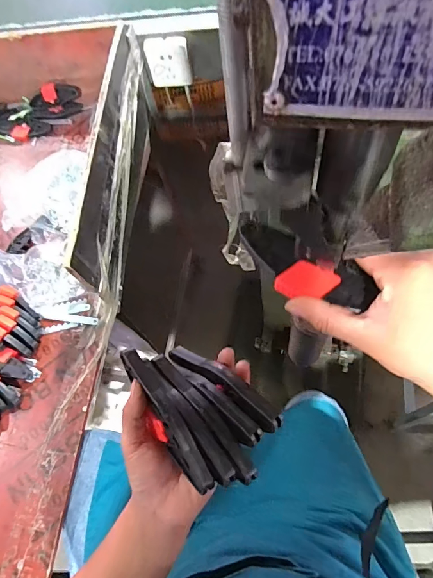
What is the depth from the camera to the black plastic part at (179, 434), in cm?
30.8
